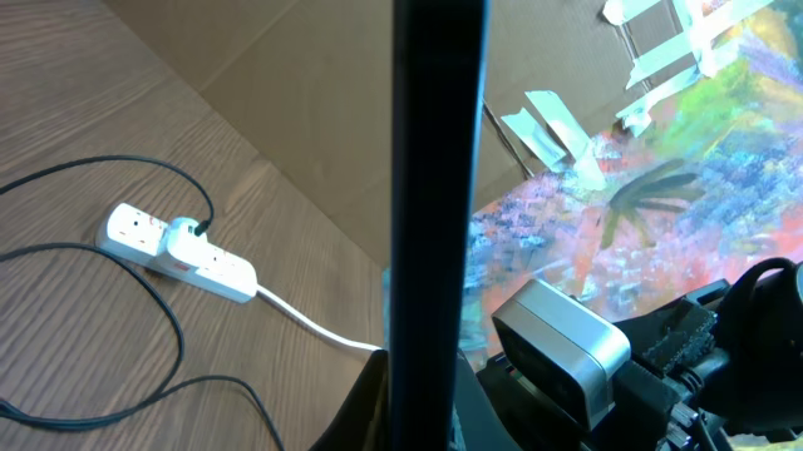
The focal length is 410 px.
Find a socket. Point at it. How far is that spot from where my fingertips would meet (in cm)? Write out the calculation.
Where the fingertips would meet: pixel (398, 370), depth ≈ 9.5 cm
Socket: pixel (159, 244), depth ≈ 48.3 cm
Ahead = object depth − fingertip depth = 48.3 − 9.5 = 38.8 cm
Right of the fingertips ≈ -28.8 cm
Down from the fingertips ≈ -1.2 cm
Total distance = √(ahead² + right² + down²) = √(38.8² + (-28.8)² + (-1.2)²) = 48.3 cm
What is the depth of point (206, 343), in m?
0.498
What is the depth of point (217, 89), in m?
0.817
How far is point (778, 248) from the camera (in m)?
1.158
